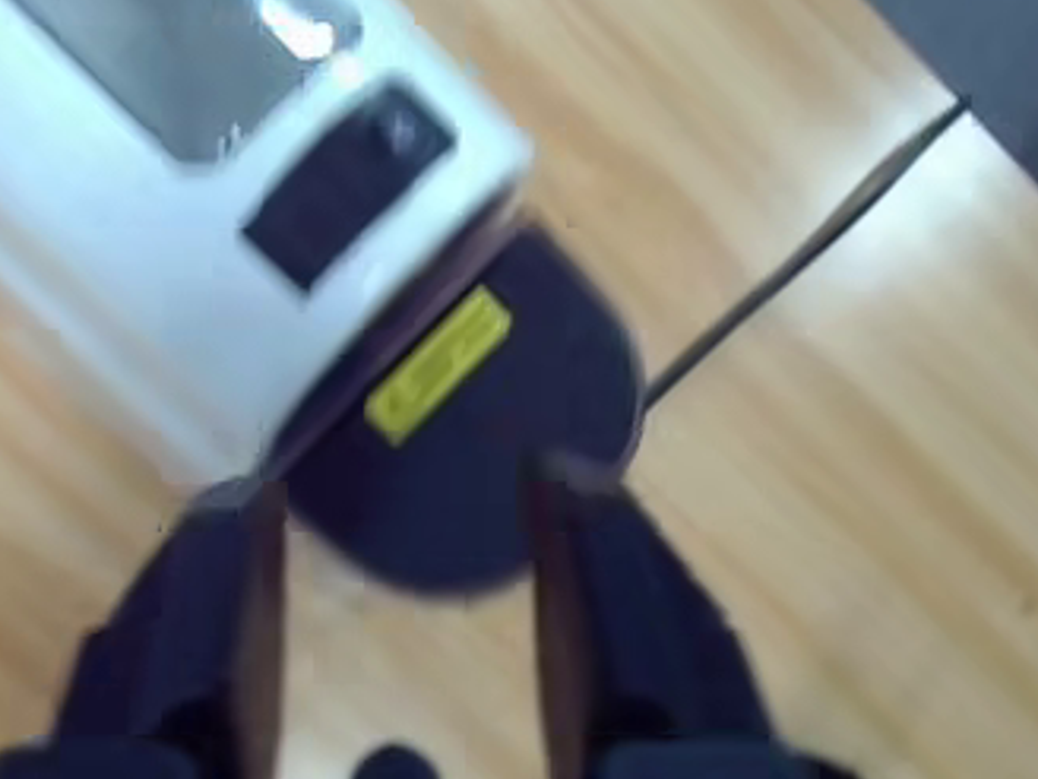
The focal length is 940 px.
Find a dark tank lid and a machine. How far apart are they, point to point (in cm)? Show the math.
Dark tank lid: pixel (460, 400), depth ≈ 24.3 cm
Machine: pixel (49, 39), depth ≈ 18.8 cm
Difference across the image ≈ 10.8 cm
Depth difference = 24.3 - 18.8 = 5.5 cm
Total distance = √(difference across the image² + depth difference²) = √(10.8² + 5.5²) = 12.1 cm
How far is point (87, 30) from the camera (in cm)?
18.8
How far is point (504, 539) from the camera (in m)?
0.24
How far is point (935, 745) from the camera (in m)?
0.45
